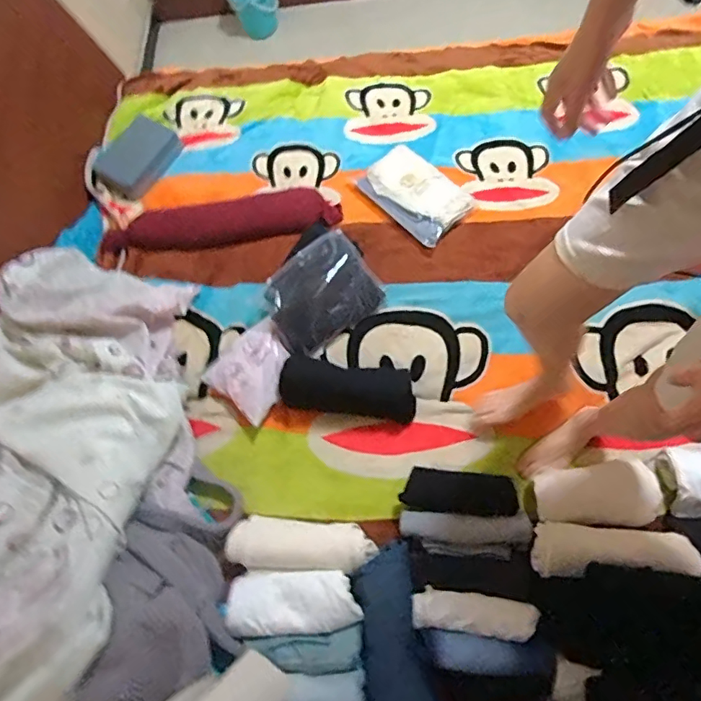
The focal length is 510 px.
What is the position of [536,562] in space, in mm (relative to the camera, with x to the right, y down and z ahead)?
(353, 404, 967)

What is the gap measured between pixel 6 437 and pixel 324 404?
63.2cm

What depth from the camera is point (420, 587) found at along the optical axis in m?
0.985

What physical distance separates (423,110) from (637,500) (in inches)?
46.99

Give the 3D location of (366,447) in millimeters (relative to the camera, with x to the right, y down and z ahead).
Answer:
(36, 217, 1139)

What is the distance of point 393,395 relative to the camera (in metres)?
1.185

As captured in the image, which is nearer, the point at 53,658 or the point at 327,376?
the point at 53,658

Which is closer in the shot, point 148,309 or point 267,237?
point 148,309

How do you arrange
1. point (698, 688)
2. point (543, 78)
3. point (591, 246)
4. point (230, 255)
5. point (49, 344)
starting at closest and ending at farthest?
point (591, 246) < point (698, 688) < point (49, 344) < point (230, 255) < point (543, 78)

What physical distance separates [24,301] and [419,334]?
87.9 centimetres

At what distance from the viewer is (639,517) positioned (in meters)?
0.984

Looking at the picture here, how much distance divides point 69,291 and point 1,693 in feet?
2.559

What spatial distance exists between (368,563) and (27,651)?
1.877 feet

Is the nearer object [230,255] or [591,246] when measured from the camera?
[591,246]

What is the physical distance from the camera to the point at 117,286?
1.244 meters

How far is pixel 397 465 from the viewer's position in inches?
43.83

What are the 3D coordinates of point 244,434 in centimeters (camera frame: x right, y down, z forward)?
(-24.6, 19.5, 117.7)

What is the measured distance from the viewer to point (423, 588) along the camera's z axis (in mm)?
981

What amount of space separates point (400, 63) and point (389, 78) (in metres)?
0.103

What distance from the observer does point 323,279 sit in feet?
3.866

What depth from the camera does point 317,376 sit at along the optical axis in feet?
3.958

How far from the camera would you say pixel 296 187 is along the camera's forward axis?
145.2 centimetres

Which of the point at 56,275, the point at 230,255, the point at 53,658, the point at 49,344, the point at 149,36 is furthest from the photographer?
the point at 149,36
